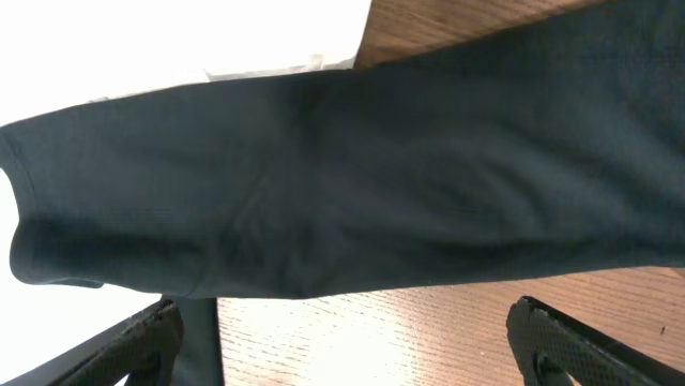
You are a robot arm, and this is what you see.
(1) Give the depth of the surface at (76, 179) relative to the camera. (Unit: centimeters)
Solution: 20.6 centimeters.
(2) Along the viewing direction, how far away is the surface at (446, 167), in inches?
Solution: 8.2 inches.
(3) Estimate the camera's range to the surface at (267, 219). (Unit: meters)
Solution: 0.211 meters.
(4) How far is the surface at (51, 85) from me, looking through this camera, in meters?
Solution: 0.195 meters.
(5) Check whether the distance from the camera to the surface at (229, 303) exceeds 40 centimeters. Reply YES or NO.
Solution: NO.
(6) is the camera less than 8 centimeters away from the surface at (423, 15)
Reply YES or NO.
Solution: NO.
